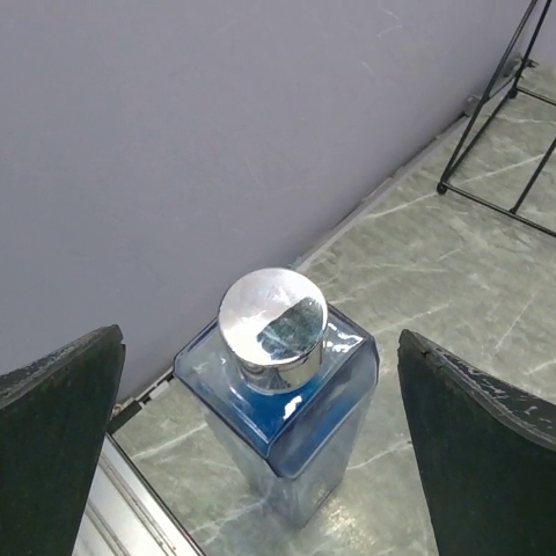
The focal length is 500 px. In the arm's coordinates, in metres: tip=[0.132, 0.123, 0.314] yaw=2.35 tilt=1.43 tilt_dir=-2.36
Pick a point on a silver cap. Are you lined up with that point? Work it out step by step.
Silver cap: at (272, 317)
Spot straight below the gripper: (260, 341)
Error right in the picture ≈ 0.003 m
Error up in the picture ≈ 0.008 m
Picture right, in the arm's axes = (cos(yaw), sin(yaw)) = (cos(2.35), sin(2.35)) = (-0.703, 0.711)
Picture up, in the arm's axes = (-sin(yaw), cos(yaw)) = (-0.711, -0.703)
Move = error right * picture right + error up * picture up = 0.003 * (-0.703, 0.711) + 0.008 * (-0.711, -0.703) = (-0.008, -0.003) m
Goal = tip + move = (0.132, 0.123) + (-0.008, -0.003) = (0.124, 0.120) m
Length of the move = sqrt((-0.008)^2 + (-0.003)^2) = 0.009 m
Lined up (within 0.02 m)? 0.009 < 0.02, so yes
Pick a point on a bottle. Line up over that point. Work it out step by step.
Bottle: at (276, 367)
Spot straight below the gripper: (260, 341)
Error right in the picture ≈ 0.005 m
Error up in the picture ≈ -0.008 m
Picture right, in the arm's axes = (cos(yaw), sin(yaw)) = (cos(2.35), sin(2.35)) = (-0.703, 0.711)
Picture up, in the arm's axes = (-sin(yaw), cos(yaw)) = (-0.711, -0.703)
Move = error right * picture right + error up * picture up = 0.005 * (-0.703, 0.711) + (-0.008) * (-0.711, -0.703) = (0.002, 0.009) m
Goal = tip + move = (0.132, 0.123) + (0.002, 0.009) = (0.134, 0.132) m
Length of the move = sqrt(0.002^2 + 0.009^2) = 0.009 m
Lined up already (within 0.02 m)? 0.009 < 0.02, so yes
